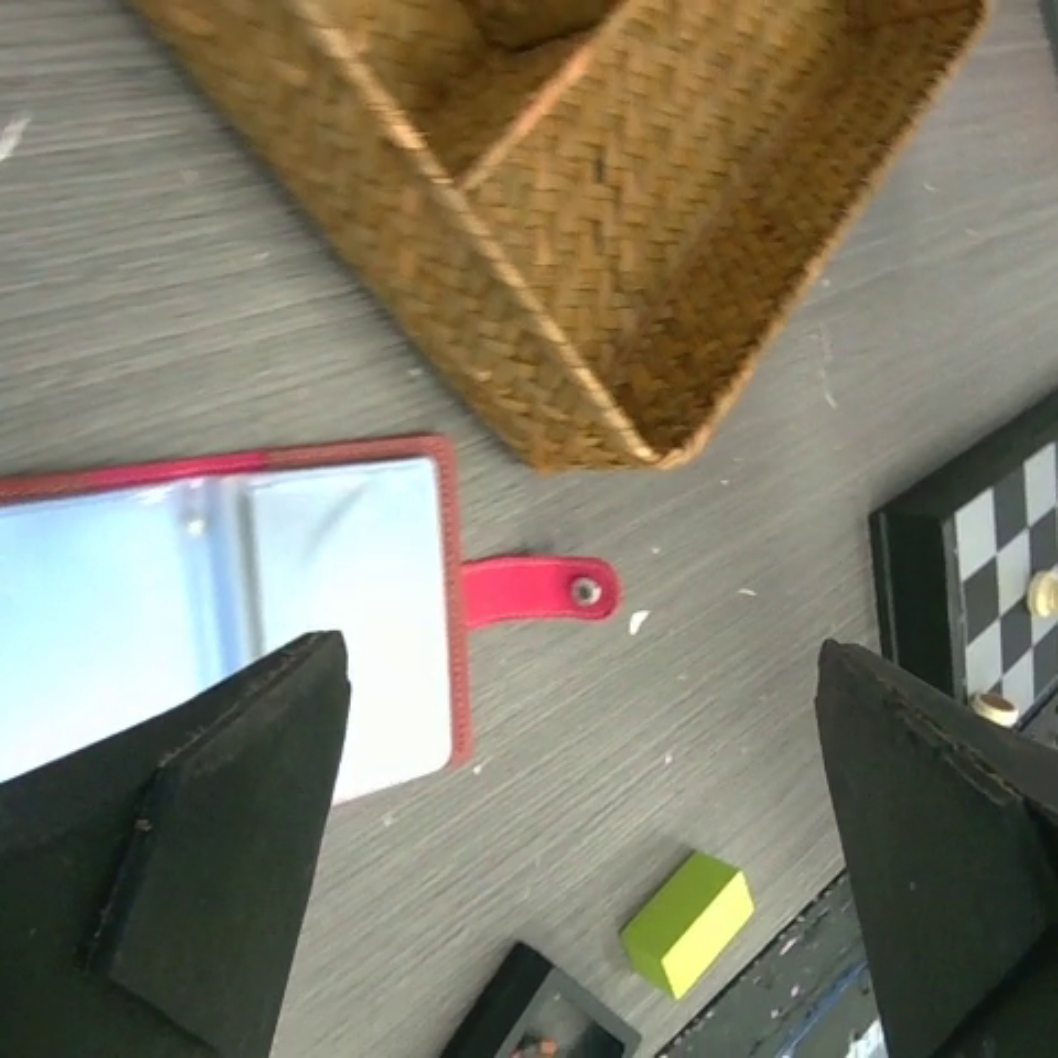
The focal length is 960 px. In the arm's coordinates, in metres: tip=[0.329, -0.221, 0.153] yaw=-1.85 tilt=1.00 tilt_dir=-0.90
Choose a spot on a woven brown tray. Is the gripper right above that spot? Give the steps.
Woven brown tray: at (578, 170)
Spot straight below the gripper: (234, 555)
Offset right in the picture ≈ 0.116 m
Offset up in the picture ≈ 0.114 m
Picture right, in the arm's axes = (cos(yaw), sin(yaw)) = (cos(-1.85), sin(-1.85)) = (-0.276, -0.961)
Picture up, in the arm's axes = (-sin(yaw), cos(yaw)) = (0.961, -0.276)
Move = offset right × picture right + offset up × picture up = 0.116 × (-0.276, -0.961) + 0.114 × (0.961, -0.276) = (0.078, -0.143) m
New position = tip + move = (0.329, -0.221) + (0.078, -0.143) = (0.407, -0.364) m
Length of the move = √(0.078² + (-0.143)²) = 0.163 m
Lined up (within 0.02 m)? 0.163 ≥ 0.02, so no
